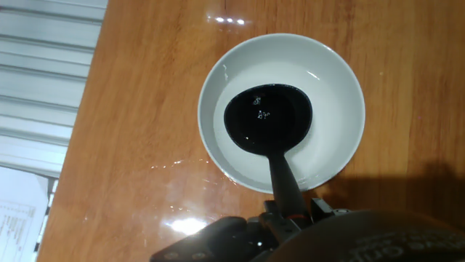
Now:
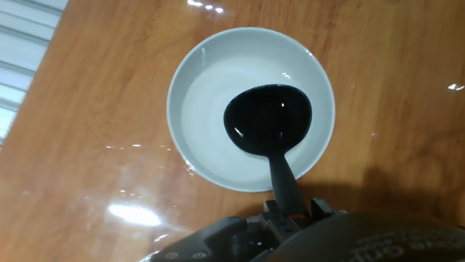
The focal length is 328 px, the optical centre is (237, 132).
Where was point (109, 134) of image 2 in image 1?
[151, 155]
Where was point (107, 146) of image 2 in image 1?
[152, 166]
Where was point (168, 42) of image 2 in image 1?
[193, 61]
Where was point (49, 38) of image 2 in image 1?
[86, 74]
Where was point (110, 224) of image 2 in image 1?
[164, 239]
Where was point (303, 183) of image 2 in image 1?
[344, 177]
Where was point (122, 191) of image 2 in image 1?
[171, 206]
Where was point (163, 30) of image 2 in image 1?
[187, 50]
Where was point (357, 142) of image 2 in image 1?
[395, 128]
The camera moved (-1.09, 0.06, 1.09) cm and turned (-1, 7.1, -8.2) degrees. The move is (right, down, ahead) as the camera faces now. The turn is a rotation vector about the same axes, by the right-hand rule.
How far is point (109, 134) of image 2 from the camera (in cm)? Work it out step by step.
In image 1: (151, 155)
Lens distortion: small
Without the rotation = (151, 155) rotated by (1, -7.1, 8.2) degrees = (104, 134)
Disparity in x = 104 - 109 = -5 px, too small to triangulate
Depth ≈ 40.6 cm
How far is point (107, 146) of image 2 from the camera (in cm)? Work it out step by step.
In image 1: (152, 166)
Lens distortion: small
Without the rotation = (152, 166) rotated by (1, -7.1, 8.2) degrees = (103, 146)
Disparity in x = 103 - 107 = -4 px, too small to triangulate
Depth ≈ 40.2 cm
